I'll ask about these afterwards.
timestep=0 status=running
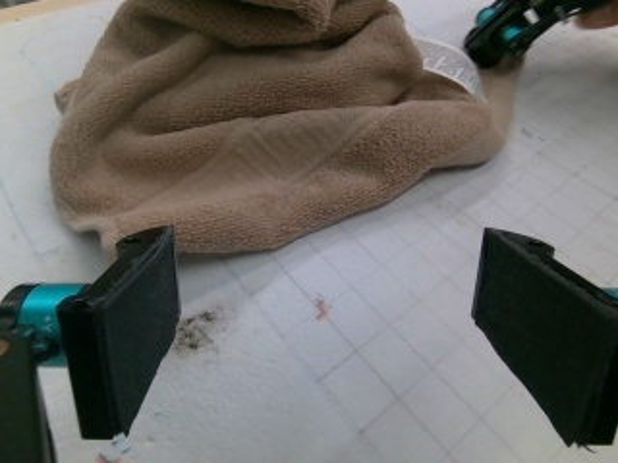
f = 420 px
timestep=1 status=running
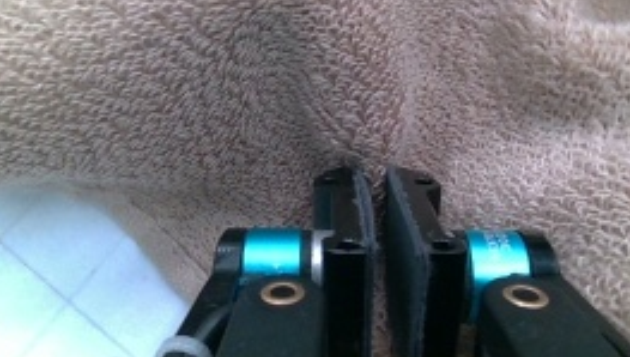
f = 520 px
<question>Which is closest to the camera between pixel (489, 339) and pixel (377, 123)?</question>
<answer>pixel (489, 339)</answer>
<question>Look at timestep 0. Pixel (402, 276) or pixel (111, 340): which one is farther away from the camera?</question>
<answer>pixel (402, 276)</answer>
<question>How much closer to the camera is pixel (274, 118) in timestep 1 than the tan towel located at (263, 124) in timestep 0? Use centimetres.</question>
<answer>11.4 cm</answer>
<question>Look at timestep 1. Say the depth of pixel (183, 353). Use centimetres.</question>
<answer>~6.5 cm</answer>
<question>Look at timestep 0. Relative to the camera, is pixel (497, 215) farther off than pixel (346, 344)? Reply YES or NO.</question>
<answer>YES</answer>
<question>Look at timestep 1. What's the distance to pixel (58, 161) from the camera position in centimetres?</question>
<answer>~9.2 cm</answer>
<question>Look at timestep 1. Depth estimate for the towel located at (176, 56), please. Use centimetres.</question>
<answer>~9.2 cm</answer>
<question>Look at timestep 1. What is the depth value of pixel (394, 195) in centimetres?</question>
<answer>~9.4 cm</answer>
